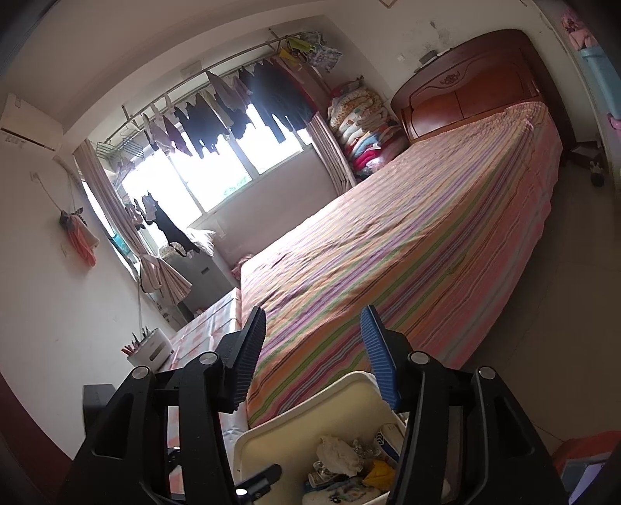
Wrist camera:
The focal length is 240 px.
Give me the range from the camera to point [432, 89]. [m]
1.502 meters, roughly.
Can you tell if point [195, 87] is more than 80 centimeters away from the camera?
yes
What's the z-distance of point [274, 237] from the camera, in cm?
Point [274, 237] sits about 284.6 centimeters away.
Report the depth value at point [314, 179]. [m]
I'd say 2.924 meters.
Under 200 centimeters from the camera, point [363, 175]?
no
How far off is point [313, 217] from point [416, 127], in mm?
It's about 1426 millimeters.
